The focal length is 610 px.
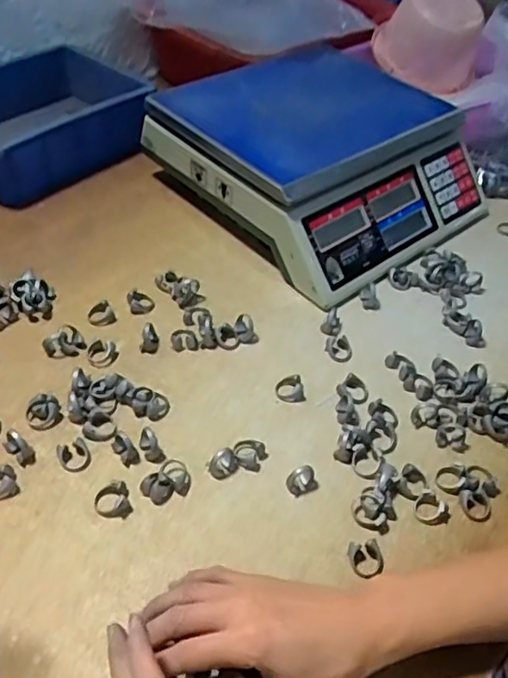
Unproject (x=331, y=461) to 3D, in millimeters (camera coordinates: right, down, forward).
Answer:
(61, 96, 473)

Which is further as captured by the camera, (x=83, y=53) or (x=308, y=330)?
(x=83, y=53)

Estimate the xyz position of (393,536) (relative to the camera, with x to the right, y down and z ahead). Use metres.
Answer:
(0.101, 0.142, 0.432)

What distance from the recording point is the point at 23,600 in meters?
0.387

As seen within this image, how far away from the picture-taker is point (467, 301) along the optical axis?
0.615 meters

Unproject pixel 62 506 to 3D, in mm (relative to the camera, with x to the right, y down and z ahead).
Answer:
(-138, 120, 437)

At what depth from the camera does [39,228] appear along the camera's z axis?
664mm

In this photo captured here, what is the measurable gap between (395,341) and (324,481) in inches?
6.59

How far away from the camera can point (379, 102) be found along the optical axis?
689 millimetres

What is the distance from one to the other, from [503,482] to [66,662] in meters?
0.335

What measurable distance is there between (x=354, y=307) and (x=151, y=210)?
10.65 inches

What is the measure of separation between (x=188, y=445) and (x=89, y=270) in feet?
0.782

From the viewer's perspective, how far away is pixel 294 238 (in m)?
0.585

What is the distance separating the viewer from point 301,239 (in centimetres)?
58.6

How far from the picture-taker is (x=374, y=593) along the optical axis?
0.362 meters

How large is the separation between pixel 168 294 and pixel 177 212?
160 mm

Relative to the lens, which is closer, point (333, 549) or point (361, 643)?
point (361, 643)

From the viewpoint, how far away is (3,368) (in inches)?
20.60

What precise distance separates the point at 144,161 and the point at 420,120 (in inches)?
12.79

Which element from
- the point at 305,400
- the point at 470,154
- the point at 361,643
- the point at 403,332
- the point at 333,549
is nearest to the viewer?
the point at 361,643

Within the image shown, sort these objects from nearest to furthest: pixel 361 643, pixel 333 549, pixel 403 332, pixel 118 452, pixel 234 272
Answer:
pixel 361 643
pixel 333 549
pixel 118 452
pixel 403 332
pixel 234 272

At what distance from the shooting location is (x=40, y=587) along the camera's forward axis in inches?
15.52
